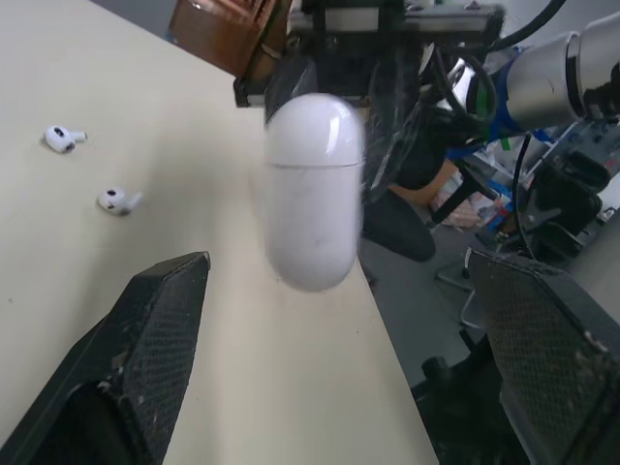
> How far from the camera would you say point (543,278) is? Give it in metres. Format: JSON
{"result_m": 0.073}
> How far from the camera would you say point (132,295) is? Give it in metres. Format: JSON
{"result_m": 0.070}
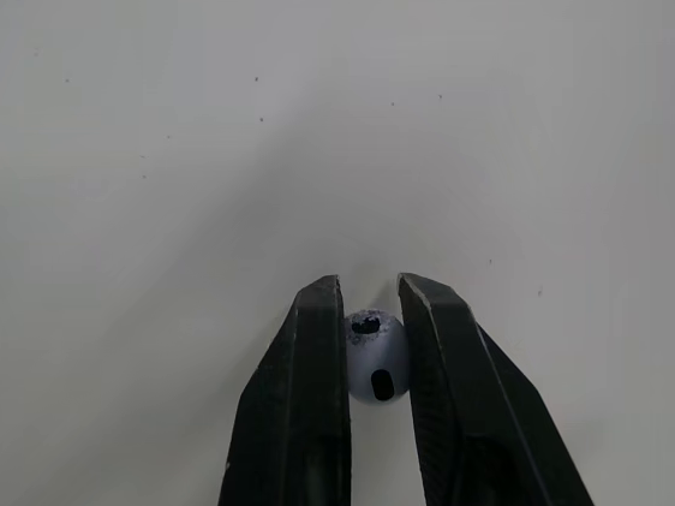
> How far from the camera would you say point (431,302) is? Give it in metres. Format: JSON
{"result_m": 0.082}
> How far from the camera would you say point (263,129) is? Give it in metres. Format: JSON
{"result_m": 0.110}
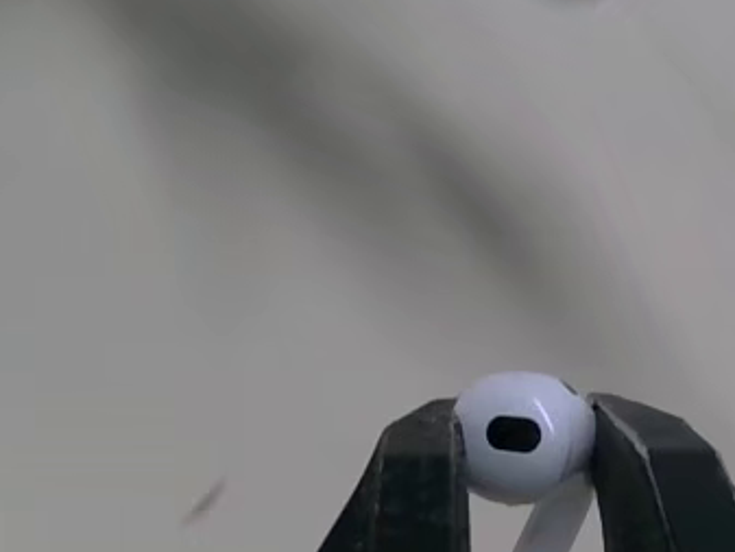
> How far from the camera would you say point (428,513) is? Give it in metres. Format: JSON
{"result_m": 0.071}
> How far from the camera would you say point (367,535) is? Give it in metres. Format: JSON
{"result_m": 0.070}
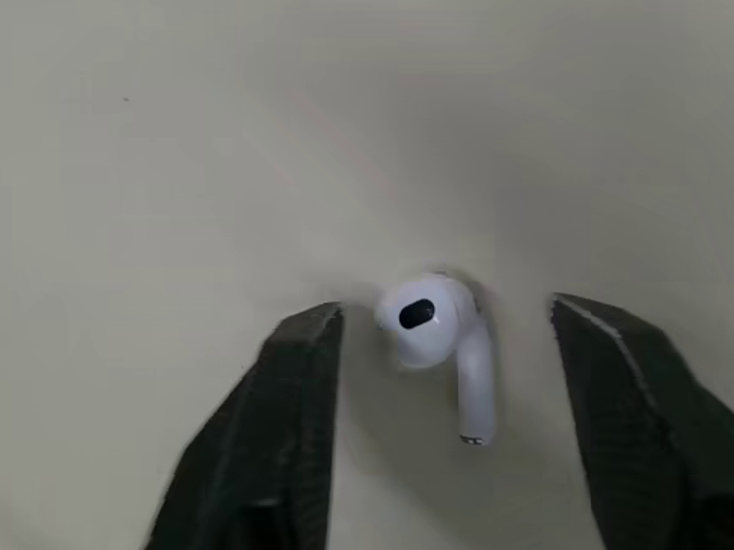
> How far from the camera would you say point (493,458) is? Give it in metres. Format: JSON
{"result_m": 0.102}
> How far from the camera would you say point (416,244) is? Give it in metres. Format: JSON
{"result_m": 0.105}
